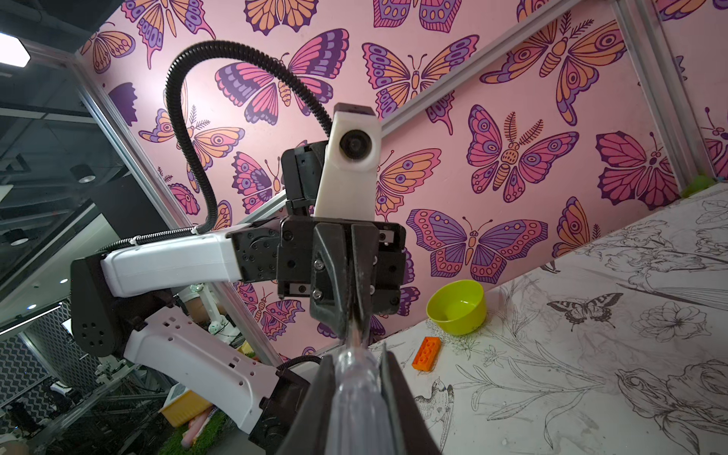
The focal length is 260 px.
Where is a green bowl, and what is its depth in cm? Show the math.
Position in the image: (456, 305)
Edges: (427, 313), (485, 303)
Size in pixels = √((485 − 427)² + (313 − 303)²) = 59 px
Physical size ≈ 11.1 cm
Distance from the camera = focal length × physical size / size in pixels = 260 × 11.1 / 59 = 48.9 cm
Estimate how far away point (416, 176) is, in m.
0.57
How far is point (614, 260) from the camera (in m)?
0.42
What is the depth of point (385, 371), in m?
0.08
